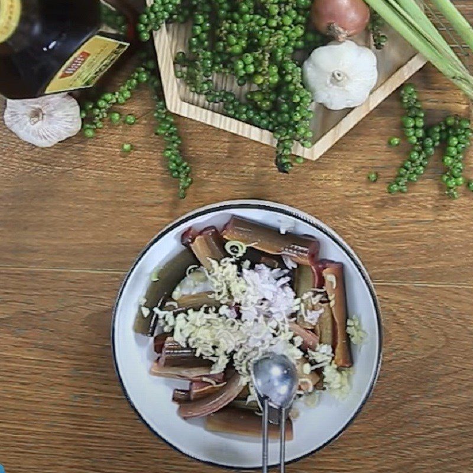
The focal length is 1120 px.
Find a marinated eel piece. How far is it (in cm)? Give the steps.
Location: (337, 312)
Edges: (331, 261), (344, 366)
Span in pixels = √((344 - 331)² + (366 - 261)²) = 106 px
Real span ≈ 7.9 cm
Distance from the camera = focal length × real span / span in pixels = 1120 × 7.9 / 106 = 83.5 cm
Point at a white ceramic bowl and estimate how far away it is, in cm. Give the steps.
Location: (161, 389)
Edges: (116, 371), (379, 316)
Span in pixels = √((379 - 116)² + (371 - 316)²) = 269 px
Real span ≈ 20.1 cm
Distance from the camera = focal length × real span / span in pixels = 1120 × 20.1 / 269 = 83.7 cm
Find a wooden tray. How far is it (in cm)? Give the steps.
Location: (322, 120)
Edges: (164, 90), (419, 68)
Span in pixels = √((419 - 164)² + (90 - 68)²) = 256 px
Real span ≈ 18.7 cm
Distance from the camera = focal length × real span / span in pixels = 1120 × 18.7 / 256 = 81.8 cm
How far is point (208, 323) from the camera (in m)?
0.839
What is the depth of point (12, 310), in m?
0.888
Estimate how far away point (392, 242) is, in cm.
85.4
